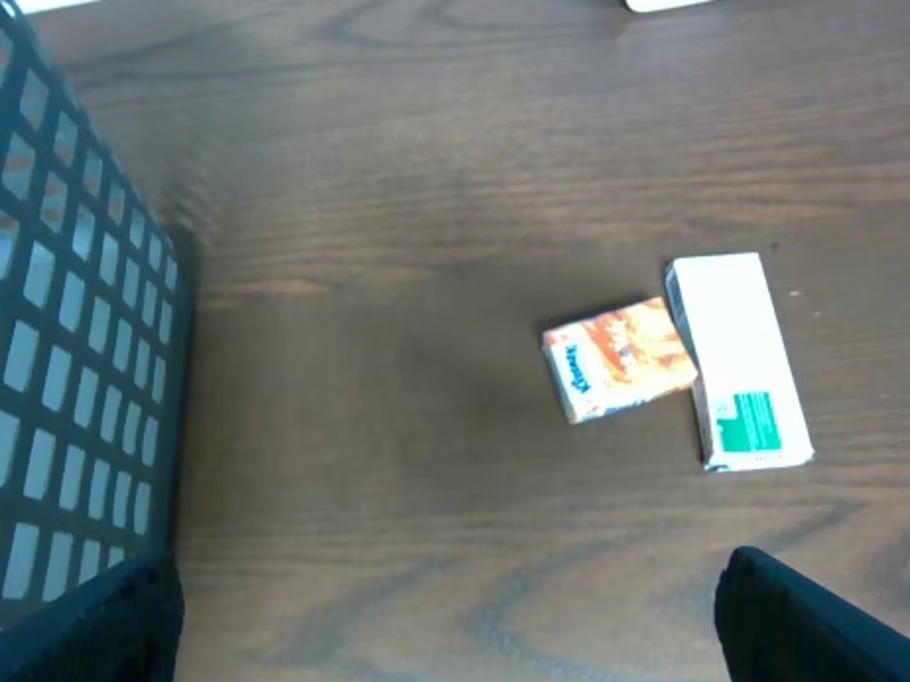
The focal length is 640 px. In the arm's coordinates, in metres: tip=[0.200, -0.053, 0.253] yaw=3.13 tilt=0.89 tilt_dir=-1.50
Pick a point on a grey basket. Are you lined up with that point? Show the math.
Grey basket: at (2, 298)
Where the gripper would land if lowered straight down: (496, 630)
Gap right in the picture ≈ -0.176 m
Gap up in the picture ≈ 0.108 m
Picture right, in the arm's axes = (cos(yaw), sin(yaw)) = (cos(3.13), sin(3.13)) = (-1.000, 0.012)
Picture up, in the arm's axes = (-sin(yaw), cos(yaw)) = (-0.012, -1.000)
Move = gap right × picture right + gap up × picture up = -0.176 × (-1.000, 0.012) + 0.108 × (-0.012, -1.000) = (0.175, -0.110) m
Target = tip + move = (0.200, -0.053) + (0.175, -0.110) = (0.375, -0.163) m
Length of the move = √(0.175² + (-0.110)²) = 0.207 m
Lined up (within 0.02 m)? 0.207 ≥ 0.02, so no
